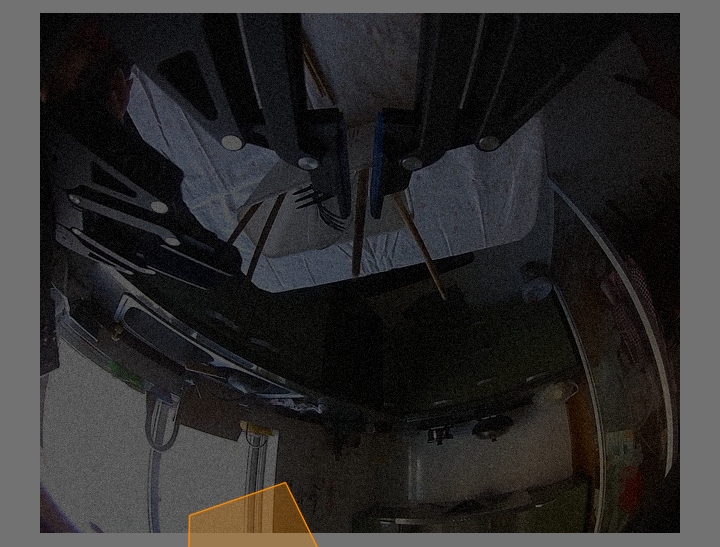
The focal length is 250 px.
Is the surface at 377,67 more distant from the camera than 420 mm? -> nope
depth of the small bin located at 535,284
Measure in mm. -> 1334 mm
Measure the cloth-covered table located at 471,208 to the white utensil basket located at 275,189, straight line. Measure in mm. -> 303 mm
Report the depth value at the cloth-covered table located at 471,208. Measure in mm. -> 358 mm
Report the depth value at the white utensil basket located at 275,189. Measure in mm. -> 182 mm
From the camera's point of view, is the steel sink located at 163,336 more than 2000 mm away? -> nope
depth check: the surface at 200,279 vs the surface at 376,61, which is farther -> the surface at 376,61
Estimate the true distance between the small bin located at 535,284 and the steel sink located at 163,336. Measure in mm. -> 2045 mm
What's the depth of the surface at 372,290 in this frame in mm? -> 1663 mm
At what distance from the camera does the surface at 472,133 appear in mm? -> 63 mm
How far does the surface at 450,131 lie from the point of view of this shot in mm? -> 61 mm
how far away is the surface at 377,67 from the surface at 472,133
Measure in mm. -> 243 mm
